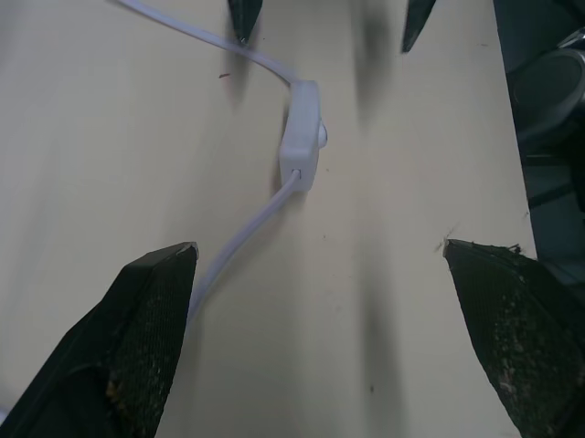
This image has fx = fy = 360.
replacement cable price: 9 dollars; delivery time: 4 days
### What's the camera's distance to the switch at <302, 138>? (Unit: cm) Round it. Tell me briefly.
Close to 16cm.

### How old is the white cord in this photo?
I can't tell the cord's age from the photo.

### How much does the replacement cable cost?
The replacement cable costs 9 dollars.

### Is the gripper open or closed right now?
It's open.

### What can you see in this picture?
A white cord with a small white rectangular piece in the middle lies on a pale surface, with dark gripper fingers around the edges of the view.

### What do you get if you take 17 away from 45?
28

